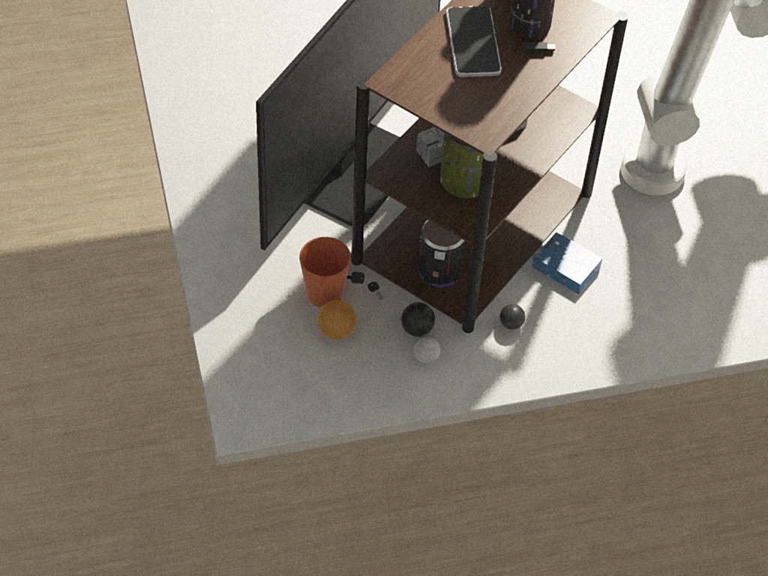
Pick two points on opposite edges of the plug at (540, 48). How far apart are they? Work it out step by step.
Real span: about 5.1 cm
Endpoints: (522, 48), (555, 48)
Apparent span = 555 - 522 = 33 px
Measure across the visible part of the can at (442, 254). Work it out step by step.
Real span: about 7.2 cm
Endpoints: (419, 251), (462, 257)
Apparent span = sqrt((462 - 419)^2 + (257 - 251)^2) = 43 px
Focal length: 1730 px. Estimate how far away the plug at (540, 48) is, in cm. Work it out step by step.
Depth = focal length * real span / apparent span = 1730 * 5.1 / 33 = 267.4 cm
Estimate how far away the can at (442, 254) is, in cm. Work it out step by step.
Depth = focal length * real span / apparent span = 1730 * 7.2 / 43 = 289.7 cm
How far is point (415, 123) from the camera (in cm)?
285.3
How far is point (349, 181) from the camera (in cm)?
304.8
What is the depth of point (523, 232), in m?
3.00
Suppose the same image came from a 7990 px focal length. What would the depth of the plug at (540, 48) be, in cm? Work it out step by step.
Depth = focal length * real span / apparent span = 7990 * 5.1 / 33 = 1234.8 cm
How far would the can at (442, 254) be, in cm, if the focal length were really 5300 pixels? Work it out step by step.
Depth = focal length * real span / apparent span = 5300 * 7.2 / 43 = 887.4 cm
